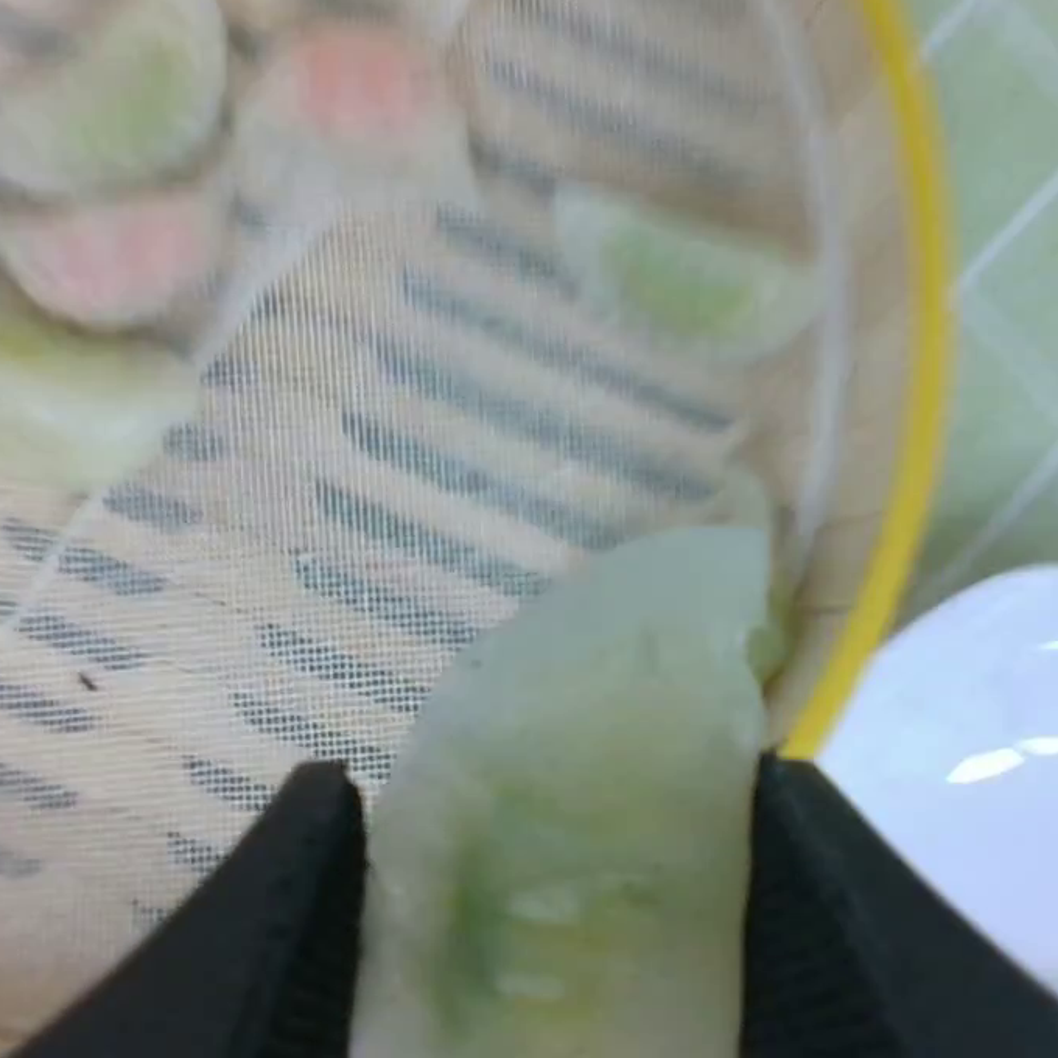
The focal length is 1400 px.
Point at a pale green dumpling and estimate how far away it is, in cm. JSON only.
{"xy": [111, 119], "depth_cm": 23.8}
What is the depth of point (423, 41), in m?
0.240
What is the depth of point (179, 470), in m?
0.248
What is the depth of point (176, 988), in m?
0.079
